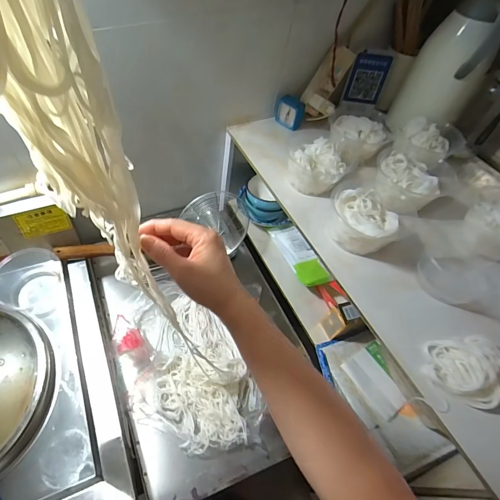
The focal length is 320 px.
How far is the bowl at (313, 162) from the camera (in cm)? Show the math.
Edge pixels: (317, 129), (317, 195)
Real size ~ 14.2 cm
Size in pixels = 195 - 129 = 66 px
Depth = focal length * real size / size in pixels = 320 * 14.2 / 66 = 68.8 cm
